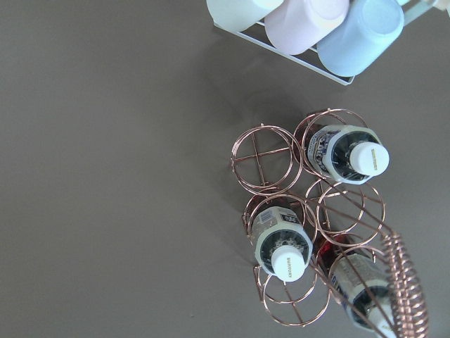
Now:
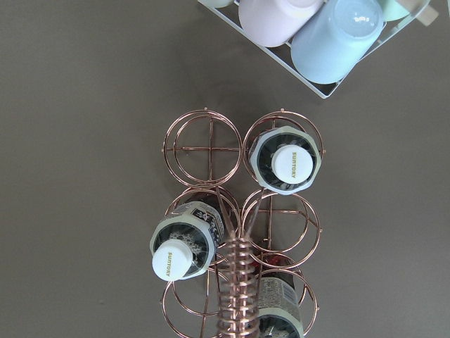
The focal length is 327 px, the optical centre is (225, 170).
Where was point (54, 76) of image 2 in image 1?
[93, 139]
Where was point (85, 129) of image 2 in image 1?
[139, 174]
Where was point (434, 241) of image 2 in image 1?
out of view
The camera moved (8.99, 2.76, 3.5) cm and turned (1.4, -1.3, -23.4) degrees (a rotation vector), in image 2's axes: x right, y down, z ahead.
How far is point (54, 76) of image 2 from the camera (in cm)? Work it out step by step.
Match in image 1: (93, 139)
Lens distortion: small
Corrected for the turn = (93, 139) rotated by (-1.4, 1.3, 23.4) degrees = (123, 99)
Shift in x = 123 - 54 = 69 px
Pixels from centre = 123 - 225 = -102 px
Depth = (focal length * move right - pixels from centre * move ahead) / shift = (327 * 8.99 - (-102) * 3.5) / 69 = (2939.73 - (-357)) / 69 = 3296.73 / 69 = 47.8 cm
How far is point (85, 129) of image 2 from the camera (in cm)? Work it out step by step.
Match in image 1: (139, 174)
Lens distortion: small
Corrected for the turn = (139, 174) rotated by (-1.4, 1.3, 23.4) degrees = (151, 149)
Shift in x = 151 - 85 = 66 px
Pixels from centre = 151 - 225 = -74 px
Depth = (focal length * move right - pixels from centre * move ahead) / shift = (327 * 8.99 - (-74) * 3.5) / 66 = (2939.73 - (-259)) / 66 = 3198.73 / 66 = 48.5 cm
